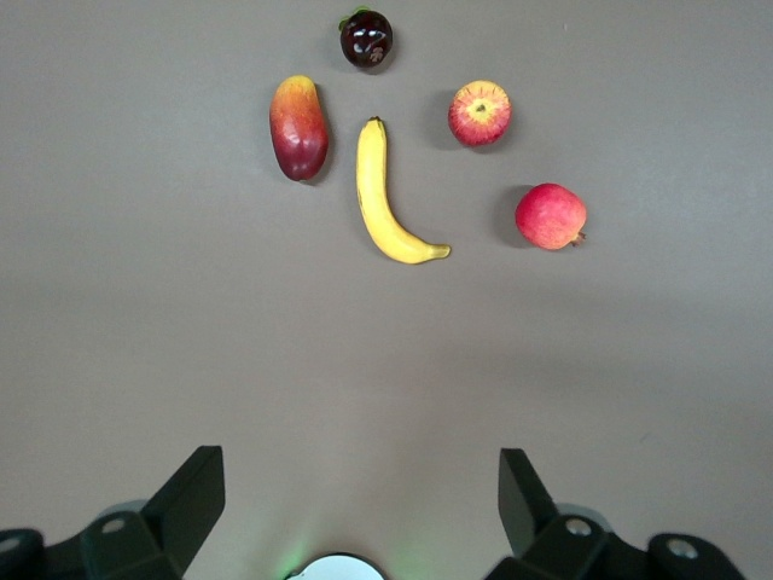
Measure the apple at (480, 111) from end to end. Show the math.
Real size ≈ 6.8 cm
Endpoints: (480, 80), (480, 144)
Size in pixels = 144 - 80 = 64 px
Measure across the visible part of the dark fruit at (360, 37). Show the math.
Real size ≈ 5.8 cm
Endpoints: (341, 37), (391, 37)
Size in pixels = 391 - 341 = 50 px
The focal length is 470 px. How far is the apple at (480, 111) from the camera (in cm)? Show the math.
Depth = focal length × real size / size in pixels = 470 × 6.8 / 64 = 49.9 cm
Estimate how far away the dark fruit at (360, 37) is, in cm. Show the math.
Depth = focal length × real size / size in pixels = 470 × 5.8 / 50 = 54.5 cm
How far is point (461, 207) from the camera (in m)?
0.60
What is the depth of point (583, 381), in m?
0.63
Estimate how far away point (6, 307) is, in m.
0.67
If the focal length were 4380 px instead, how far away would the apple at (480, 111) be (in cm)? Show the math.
Depth = focal length × real size / size in pixels = 4380 × 6.8 / 64 = 465.4 cm
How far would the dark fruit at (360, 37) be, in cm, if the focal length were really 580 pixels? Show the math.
Depth = focal length × real size / size in pixels = 580 × 5.8 / 50 = 67.3 cm
